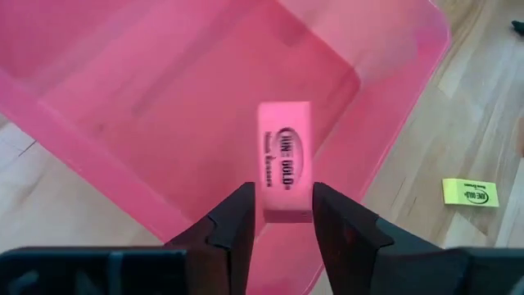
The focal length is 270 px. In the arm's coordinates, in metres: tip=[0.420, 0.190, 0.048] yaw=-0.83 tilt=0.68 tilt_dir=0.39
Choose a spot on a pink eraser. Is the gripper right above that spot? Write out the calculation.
Pink eraser: pixel (285, 167)
Spot straight below the gripper: (288, 196)
Gap right in the picture ≈ -0.006 m
Gap up in the picture ≈ 0.008 m
Picture right, in the arm's axes = (cos(yaw), sin(yaw)) = (cos(-0.83), sin(-0.83)) = (0.675, -0.738)
Picture up, in the arm's axes = (-sin(yaw), cos(yaw)) = (0.738, 0.675)
Move = gap right × picture right + gap up × picture up = -0.006 × (0.675, -0.738) + 0.008 × (0.738, 0.675) = (0.002, 0.010) m
Target = tip + move = (0.420, 0.190) + (0.002, 0.010) = (0.422, 0.200) m
Distance to move = √(0.002² + 0.010²) = 0.010 m
Lined up (within 0.02 m)? 0.010 < 0.02, so yes
